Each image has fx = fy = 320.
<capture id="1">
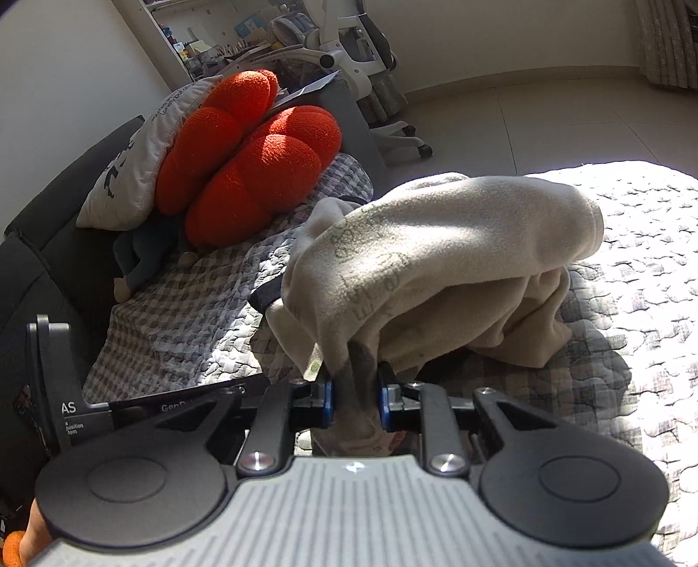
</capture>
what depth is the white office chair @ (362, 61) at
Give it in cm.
Roughly 101.5cm
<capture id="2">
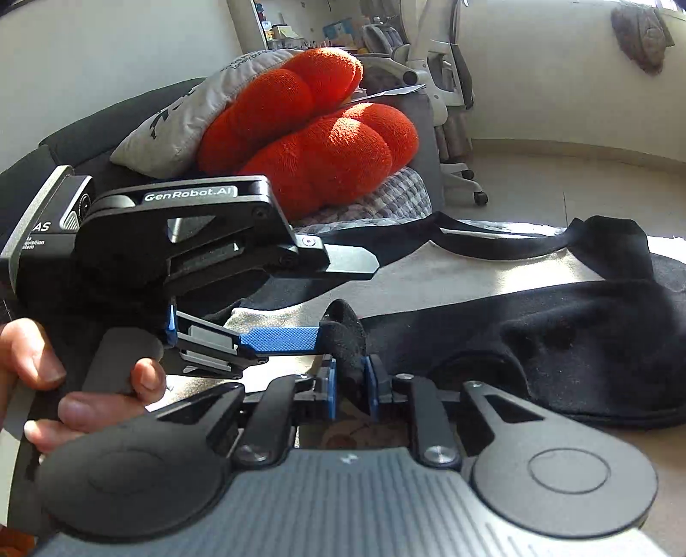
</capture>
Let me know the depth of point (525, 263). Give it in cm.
Roughly 22.7cm
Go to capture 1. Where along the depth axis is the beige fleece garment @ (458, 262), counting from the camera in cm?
Roughly 10.6cm
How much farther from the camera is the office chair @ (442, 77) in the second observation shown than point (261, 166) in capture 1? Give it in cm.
52.3cm
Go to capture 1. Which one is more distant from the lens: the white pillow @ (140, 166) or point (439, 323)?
The white pillow @ (140, 166)
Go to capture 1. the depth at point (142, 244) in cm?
Roughly 63.6cm
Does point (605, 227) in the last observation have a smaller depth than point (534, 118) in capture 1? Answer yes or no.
Yes
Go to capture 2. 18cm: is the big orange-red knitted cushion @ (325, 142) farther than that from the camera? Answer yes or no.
Yes
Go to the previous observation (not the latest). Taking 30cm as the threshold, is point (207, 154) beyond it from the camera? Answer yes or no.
Yes
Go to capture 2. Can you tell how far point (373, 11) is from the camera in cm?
Roughly 143.3cm
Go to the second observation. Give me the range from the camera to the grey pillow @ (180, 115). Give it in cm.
Roughly 44.7cm
